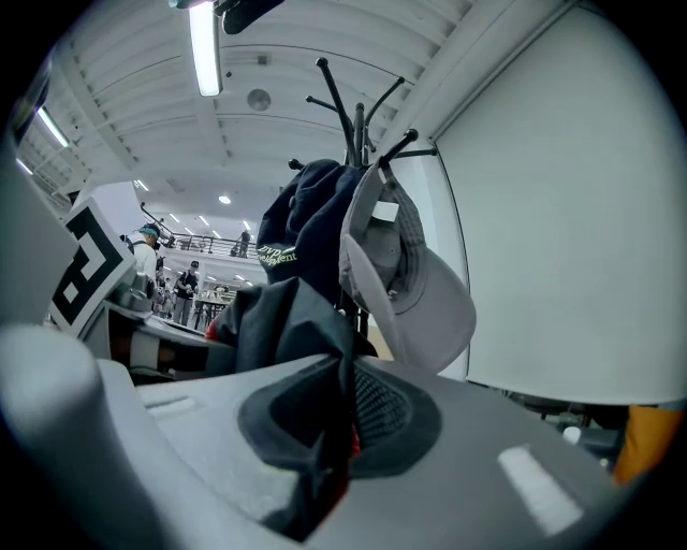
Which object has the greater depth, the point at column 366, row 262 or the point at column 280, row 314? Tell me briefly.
the point at column 366, row 262

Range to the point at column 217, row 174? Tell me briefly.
Approximately 168 centimeters.

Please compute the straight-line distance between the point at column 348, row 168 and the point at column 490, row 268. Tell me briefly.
Somewhere around 93 centimeters.

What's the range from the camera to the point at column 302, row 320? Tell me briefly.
11 centimeters, roughly.

